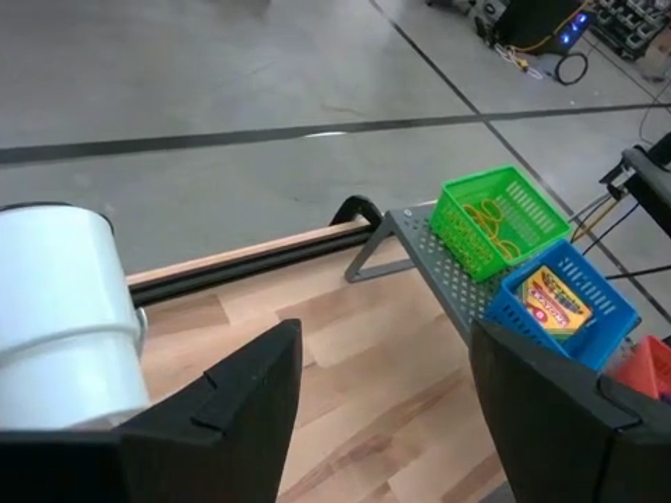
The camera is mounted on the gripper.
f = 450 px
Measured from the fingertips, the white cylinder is 0.260 m away.
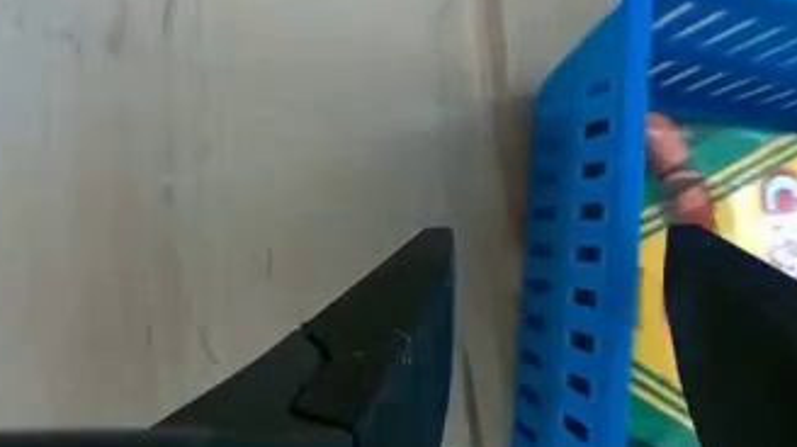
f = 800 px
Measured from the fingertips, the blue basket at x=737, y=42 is 0.066 m away.
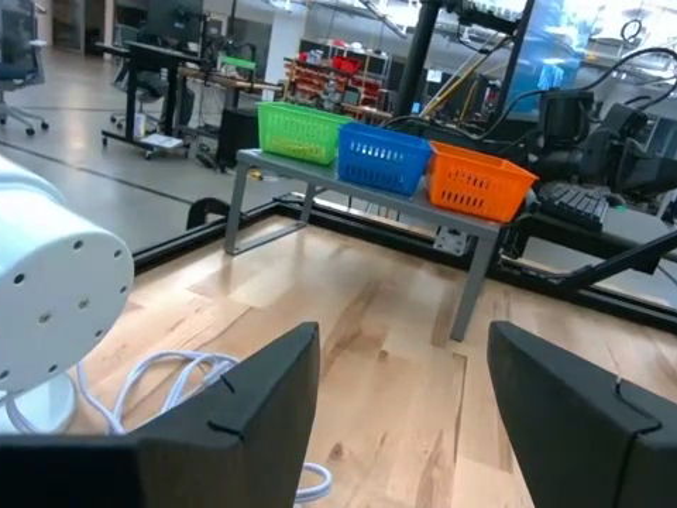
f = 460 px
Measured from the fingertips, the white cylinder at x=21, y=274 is 0.186 m away.
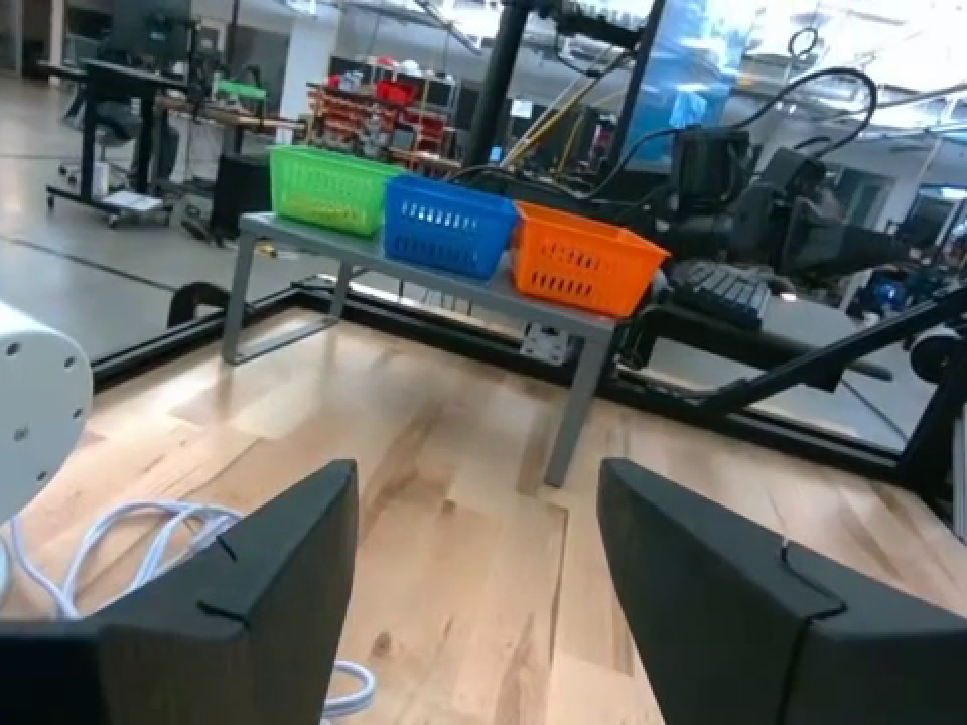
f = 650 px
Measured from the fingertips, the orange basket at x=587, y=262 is 0.418 m away.
